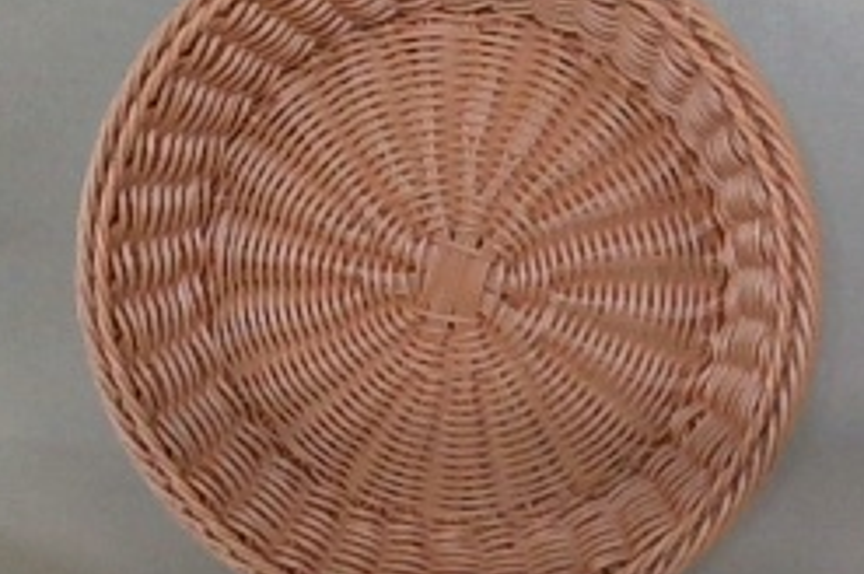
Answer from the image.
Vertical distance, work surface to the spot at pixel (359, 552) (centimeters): 3
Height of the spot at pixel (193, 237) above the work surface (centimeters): 2
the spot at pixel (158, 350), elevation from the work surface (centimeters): 4
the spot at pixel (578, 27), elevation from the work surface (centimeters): 2
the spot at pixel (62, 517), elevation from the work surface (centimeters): 0
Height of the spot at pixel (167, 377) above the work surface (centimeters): 3
